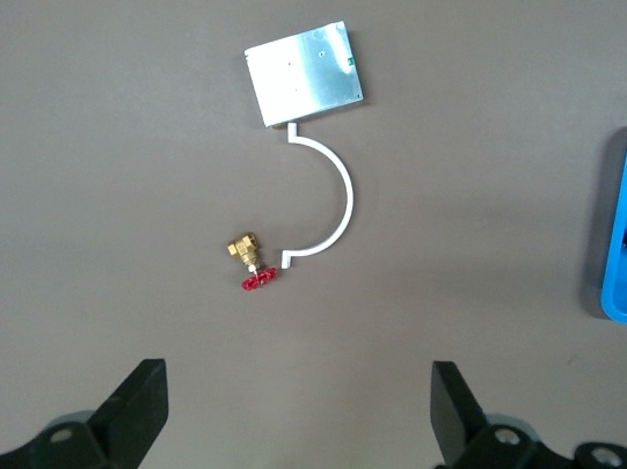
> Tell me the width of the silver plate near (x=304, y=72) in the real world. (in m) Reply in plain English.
The silver plate near (x=304, y=72) is roughly 0.130m across.
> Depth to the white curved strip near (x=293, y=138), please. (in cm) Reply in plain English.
The white curved strip near (x=293, y=138) appears at a camera distance of 59.7cm.
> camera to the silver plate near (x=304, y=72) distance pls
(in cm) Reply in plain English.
From where the picture was taken, the silver plate near (x=304, y=72) is about 56.4cm away.
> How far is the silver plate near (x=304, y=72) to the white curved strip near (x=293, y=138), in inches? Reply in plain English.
In the real scene, the silver plate near (x=304, y=72) and the white curved strip near (x=293, y=138) are separated by 3.4in, point to point.
